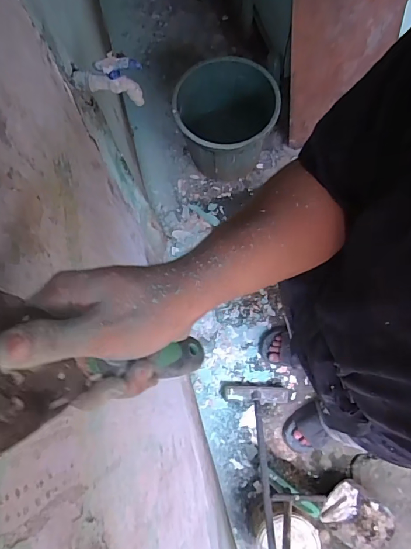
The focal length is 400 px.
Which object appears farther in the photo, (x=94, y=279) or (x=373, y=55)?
(x=373, y=55)

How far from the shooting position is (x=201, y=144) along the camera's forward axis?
1.26 metres

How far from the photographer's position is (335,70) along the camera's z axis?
1.33m

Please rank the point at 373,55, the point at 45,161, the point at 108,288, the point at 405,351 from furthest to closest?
the point at 373,55 → the point at 45,161 → the point at 405,351 → the point at 108,288

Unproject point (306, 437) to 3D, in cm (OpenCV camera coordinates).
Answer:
(34.9, 55.3, 140.8)

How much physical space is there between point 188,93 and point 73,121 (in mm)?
939

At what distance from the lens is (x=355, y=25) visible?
1.21 m

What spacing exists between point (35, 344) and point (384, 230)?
235mm

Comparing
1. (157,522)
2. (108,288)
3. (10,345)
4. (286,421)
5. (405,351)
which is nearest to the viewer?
(10,345)

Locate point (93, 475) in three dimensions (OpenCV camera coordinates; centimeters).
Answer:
(-9.1, 16.1, 33.6)

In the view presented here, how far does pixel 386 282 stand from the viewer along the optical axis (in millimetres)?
297

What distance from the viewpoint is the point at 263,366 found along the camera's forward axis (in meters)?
1.46

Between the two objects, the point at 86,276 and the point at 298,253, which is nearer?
the point at 86,276

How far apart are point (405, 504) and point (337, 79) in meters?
1.53

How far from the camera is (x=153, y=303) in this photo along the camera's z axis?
0.767 ft

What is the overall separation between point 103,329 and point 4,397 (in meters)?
0.06

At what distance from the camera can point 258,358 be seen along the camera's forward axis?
1.46 metres

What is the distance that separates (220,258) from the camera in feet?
0.89

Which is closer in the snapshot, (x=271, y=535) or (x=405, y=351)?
(x=405, y=351)

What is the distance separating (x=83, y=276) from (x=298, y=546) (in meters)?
1.33

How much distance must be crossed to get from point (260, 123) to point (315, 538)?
4.785 feet

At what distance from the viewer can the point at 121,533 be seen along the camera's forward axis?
0.38 m

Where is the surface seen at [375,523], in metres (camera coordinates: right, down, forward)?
(0.573, 0.828, 1.380)
